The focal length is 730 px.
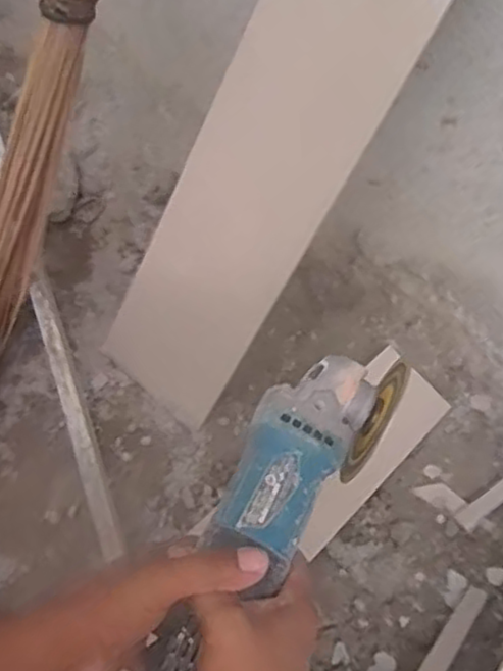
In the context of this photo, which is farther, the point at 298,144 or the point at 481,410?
the point at 481,410

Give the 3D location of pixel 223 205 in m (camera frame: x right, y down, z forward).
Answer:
(-0.026, -0.121, 0.674)

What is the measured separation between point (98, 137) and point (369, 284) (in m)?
0.401

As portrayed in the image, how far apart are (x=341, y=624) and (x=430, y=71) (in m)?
0.507

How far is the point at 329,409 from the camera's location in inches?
19.24

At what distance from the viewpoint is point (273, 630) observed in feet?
1.374

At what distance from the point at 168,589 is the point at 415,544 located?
1.297 ft

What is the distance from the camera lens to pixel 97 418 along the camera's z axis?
776 millimetres

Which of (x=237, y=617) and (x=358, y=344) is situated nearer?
(x=237, y=617)

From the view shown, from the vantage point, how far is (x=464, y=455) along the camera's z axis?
778 millimetres

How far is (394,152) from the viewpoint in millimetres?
728

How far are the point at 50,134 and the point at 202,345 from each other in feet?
0.810

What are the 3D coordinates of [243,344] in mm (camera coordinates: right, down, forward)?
(-8, 8, 714)

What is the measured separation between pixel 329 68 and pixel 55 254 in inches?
18.49

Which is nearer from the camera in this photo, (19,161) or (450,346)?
(19,161)

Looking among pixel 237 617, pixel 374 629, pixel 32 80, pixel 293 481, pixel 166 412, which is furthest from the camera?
pixel 166 412

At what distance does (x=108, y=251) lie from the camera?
0.886 meters

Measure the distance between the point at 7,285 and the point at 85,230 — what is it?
0.761 feet

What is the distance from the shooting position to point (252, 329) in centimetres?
70.2

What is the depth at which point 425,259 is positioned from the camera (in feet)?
2.592

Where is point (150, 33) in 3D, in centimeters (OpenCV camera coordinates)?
(-12.2, -36.5, 86.3)

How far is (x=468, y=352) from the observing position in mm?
799

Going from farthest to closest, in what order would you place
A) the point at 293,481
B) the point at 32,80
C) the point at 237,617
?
1. the point at 32,80
2. the point at 293,481
3. the point at 237,617
